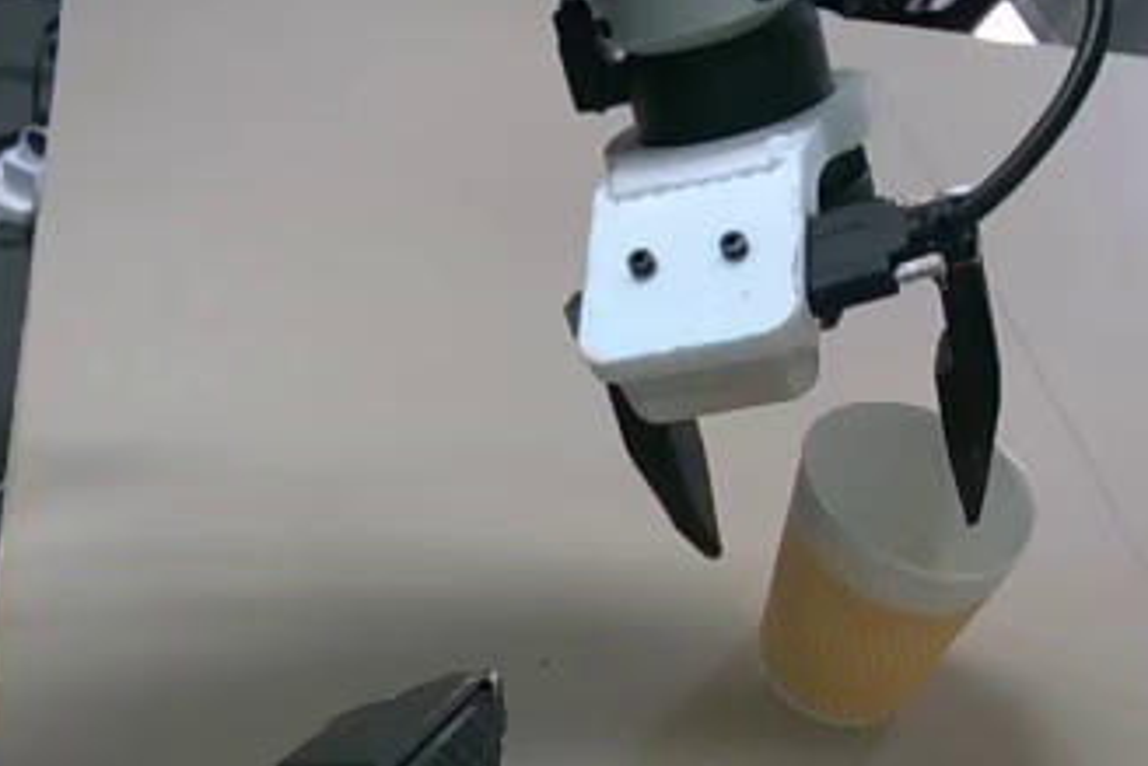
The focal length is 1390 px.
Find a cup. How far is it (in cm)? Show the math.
Pixel: (883, 571)
Opposite edges: (783, 544), (991, 592)
Apparent size = √((991 − 783)² + (592 − 544)²) = 213 px
Physical size ≈ 6.1 cm
Distance = focal length × physical size / apparent size = 1390 × 6.1 / 213 = 39.8 cm
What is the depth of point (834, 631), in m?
0.409
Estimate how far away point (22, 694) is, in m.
0.379
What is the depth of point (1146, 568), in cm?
52.9
